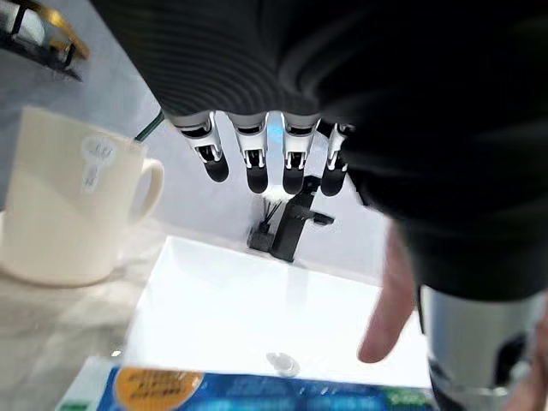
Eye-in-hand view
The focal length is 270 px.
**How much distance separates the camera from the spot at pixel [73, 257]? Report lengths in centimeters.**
20.5 cm

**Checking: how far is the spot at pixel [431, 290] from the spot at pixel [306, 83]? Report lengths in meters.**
0.061 m

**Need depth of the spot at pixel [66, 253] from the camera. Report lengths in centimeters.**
20.2 cm

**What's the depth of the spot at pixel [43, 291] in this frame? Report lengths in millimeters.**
172 mm

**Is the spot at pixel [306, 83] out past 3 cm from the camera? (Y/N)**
Y

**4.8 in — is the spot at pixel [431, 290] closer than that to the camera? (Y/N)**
Y

